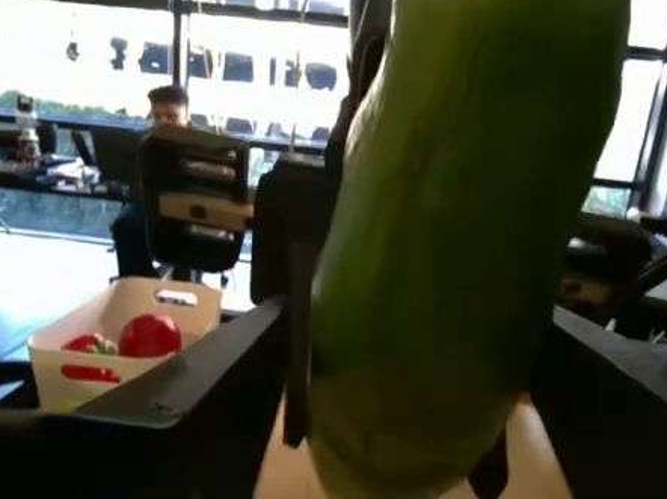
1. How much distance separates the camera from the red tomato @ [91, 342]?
48.6 cm
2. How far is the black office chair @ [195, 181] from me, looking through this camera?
17.2 cm
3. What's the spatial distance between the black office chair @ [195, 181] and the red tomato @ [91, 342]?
40.2 cm
